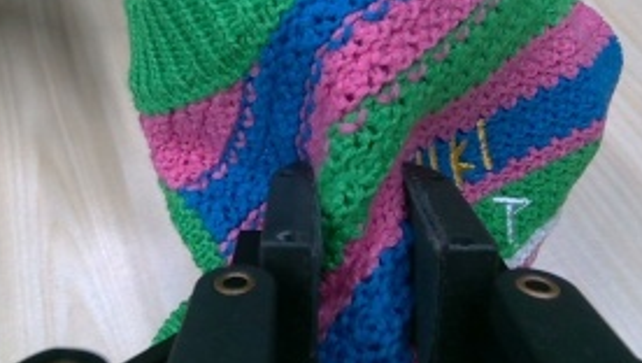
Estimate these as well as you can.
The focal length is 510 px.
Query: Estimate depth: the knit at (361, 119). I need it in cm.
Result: 8.5
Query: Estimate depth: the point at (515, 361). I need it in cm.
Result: 6.1
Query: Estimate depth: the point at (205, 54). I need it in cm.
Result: 10.4
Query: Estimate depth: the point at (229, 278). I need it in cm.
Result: 6.9
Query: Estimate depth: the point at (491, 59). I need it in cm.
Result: 10.1
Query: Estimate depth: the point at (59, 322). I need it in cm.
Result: 22.0
